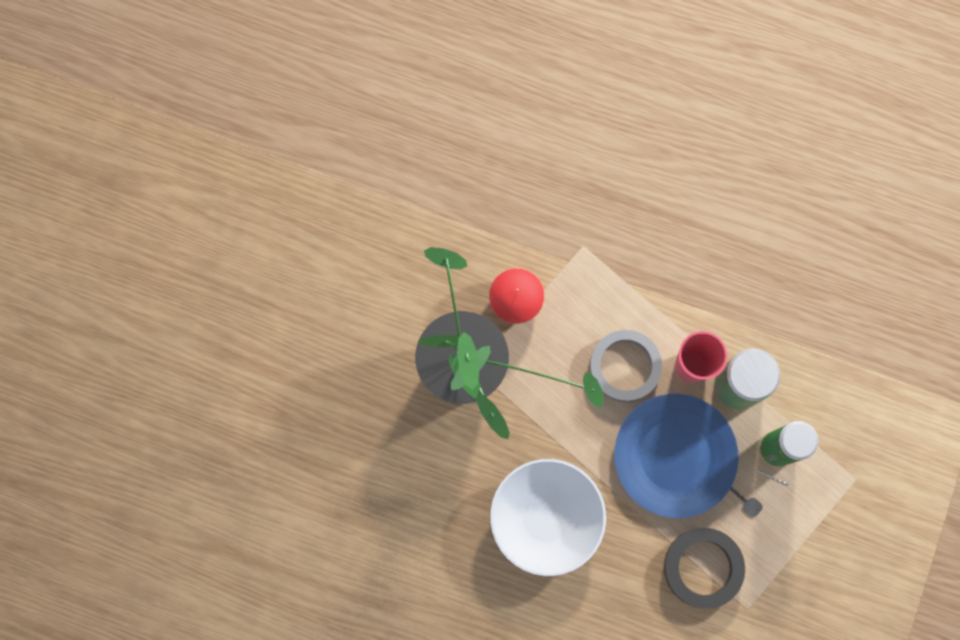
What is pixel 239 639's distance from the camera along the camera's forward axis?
1864 mm

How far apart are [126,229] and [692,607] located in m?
1.00

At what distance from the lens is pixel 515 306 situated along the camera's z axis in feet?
6.17

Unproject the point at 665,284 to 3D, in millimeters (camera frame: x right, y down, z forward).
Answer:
(403, -77, 2845)

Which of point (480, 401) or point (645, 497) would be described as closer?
point (480, 401)

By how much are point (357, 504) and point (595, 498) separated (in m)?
0.34

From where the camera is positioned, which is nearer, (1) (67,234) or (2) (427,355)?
(2) (427,355)

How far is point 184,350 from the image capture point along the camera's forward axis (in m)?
1.94

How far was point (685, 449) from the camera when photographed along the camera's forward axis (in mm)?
1909

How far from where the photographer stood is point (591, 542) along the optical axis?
1857 mm

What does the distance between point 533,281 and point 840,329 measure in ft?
3.85

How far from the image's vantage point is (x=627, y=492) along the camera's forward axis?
1.88m

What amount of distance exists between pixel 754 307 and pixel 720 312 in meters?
0.07

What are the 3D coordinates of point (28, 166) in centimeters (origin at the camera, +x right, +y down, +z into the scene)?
(-68.7, -23.3, 199.1)

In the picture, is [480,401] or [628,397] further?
[628,397]

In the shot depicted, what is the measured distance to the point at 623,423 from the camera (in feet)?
6.24

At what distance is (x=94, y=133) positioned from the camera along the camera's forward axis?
200.0 cm
